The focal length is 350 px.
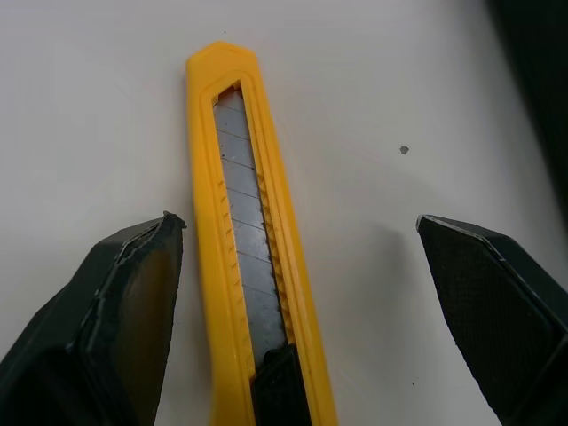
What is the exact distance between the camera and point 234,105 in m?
0.109

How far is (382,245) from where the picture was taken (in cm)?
10.7

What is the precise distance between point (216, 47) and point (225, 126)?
0.094 ft

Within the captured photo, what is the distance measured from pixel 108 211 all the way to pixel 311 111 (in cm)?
6.9

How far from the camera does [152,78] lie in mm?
112

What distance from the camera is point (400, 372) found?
9.4 cm

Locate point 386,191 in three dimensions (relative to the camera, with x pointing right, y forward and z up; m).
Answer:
(0.032, 0.111, 0.006)

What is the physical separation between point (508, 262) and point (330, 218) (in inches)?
2.01

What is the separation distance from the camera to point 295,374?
8.3cm

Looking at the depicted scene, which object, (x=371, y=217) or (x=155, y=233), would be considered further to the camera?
(x=371, y=217)

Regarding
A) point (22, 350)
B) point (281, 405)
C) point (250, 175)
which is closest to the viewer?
point (22, 350)

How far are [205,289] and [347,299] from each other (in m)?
0.041

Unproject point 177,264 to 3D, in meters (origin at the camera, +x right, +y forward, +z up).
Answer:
(-0.029, 0.095, -0.014)

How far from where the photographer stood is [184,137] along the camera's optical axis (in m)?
0.109

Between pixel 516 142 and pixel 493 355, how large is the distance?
7.9 centimetres

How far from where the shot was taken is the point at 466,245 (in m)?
0.076

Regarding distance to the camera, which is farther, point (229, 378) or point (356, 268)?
point (356, 268)

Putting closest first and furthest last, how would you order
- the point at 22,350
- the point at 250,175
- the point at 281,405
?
the point at 22,350, the point at 281,405, the point at 250,175

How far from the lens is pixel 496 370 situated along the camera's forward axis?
0.224ft

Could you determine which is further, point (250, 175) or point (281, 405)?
point (250, 175)

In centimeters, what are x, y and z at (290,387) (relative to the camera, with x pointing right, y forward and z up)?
(0.2, 8.2, -4.1)

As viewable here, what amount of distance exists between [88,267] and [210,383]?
0.169 feet

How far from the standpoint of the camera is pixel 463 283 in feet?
0.256
